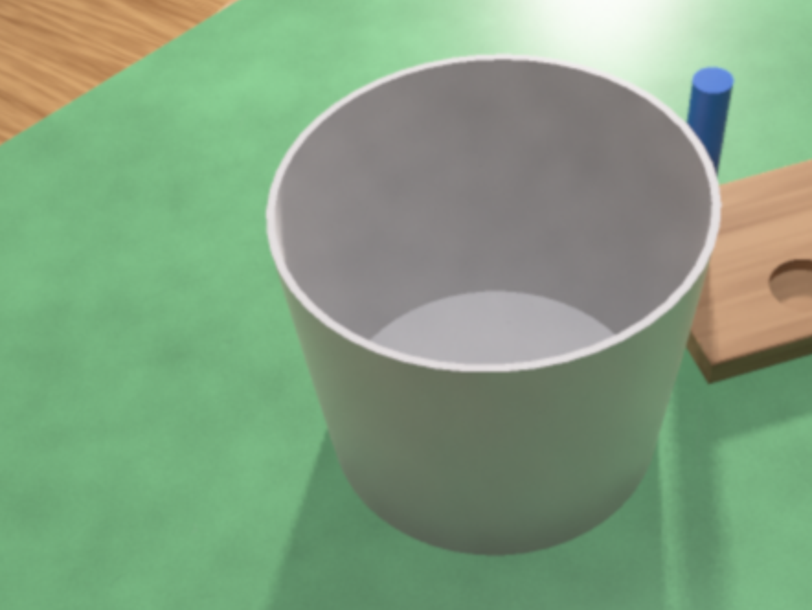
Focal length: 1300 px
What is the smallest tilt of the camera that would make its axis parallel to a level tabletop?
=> 48 deg
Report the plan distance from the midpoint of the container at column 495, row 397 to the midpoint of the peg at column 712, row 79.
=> 87 mm
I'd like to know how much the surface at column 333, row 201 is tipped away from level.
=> 86 deg
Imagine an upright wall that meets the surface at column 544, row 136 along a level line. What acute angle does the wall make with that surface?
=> 4 deg
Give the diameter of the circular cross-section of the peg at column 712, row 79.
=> 11 mm
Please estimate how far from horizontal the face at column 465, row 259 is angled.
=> 85 deg
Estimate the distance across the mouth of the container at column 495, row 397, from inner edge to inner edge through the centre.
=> 104 mm
